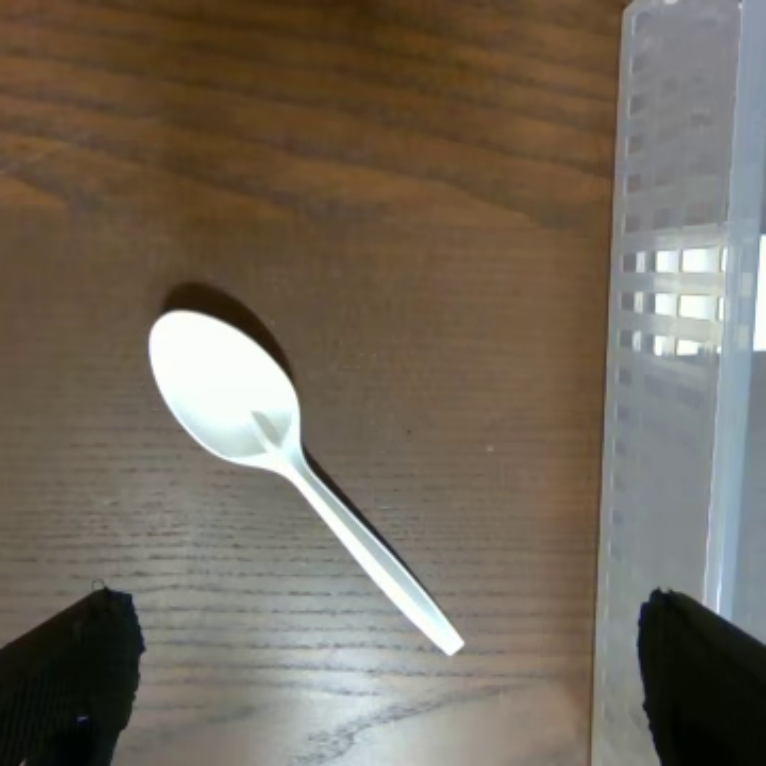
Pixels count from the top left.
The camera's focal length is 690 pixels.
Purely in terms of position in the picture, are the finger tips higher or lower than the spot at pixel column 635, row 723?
higher
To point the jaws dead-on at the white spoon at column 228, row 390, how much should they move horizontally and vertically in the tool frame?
2.0 inches to the left, then 1.3 inches down
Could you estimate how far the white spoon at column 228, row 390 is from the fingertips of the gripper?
6.0 inches
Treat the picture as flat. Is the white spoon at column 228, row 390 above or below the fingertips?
above
